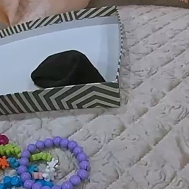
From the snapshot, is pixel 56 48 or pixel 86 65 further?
pixel 56 48

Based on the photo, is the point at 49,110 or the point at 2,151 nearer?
the point at 2,151

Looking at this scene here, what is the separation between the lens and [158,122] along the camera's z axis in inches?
7.89

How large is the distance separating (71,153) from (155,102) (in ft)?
0.350

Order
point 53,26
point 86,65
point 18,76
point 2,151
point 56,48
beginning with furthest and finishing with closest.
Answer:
1. point 53,26
2. point 56,48
3. point 18,76
4. point 86,65
5. point 2,151

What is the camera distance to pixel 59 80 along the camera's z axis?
23.4 centimetres

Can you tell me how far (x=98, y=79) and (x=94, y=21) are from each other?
0.201 meters

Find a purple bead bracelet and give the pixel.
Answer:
(57, 167)

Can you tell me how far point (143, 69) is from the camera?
0.878 ft

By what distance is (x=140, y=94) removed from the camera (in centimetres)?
23.4

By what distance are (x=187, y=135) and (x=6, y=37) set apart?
0.401 metres

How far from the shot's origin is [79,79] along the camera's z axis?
0.215 m

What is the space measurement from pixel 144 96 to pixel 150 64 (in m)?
0.064

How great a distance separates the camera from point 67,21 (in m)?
0.388

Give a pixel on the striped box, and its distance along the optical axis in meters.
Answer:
[46,103], 0.227 meters

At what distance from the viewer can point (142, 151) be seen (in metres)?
0.179

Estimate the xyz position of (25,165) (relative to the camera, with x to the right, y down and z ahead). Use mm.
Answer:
(-63, 64, 172)

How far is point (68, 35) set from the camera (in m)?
0.377

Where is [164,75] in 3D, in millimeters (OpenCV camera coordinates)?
(88, -28, 252)
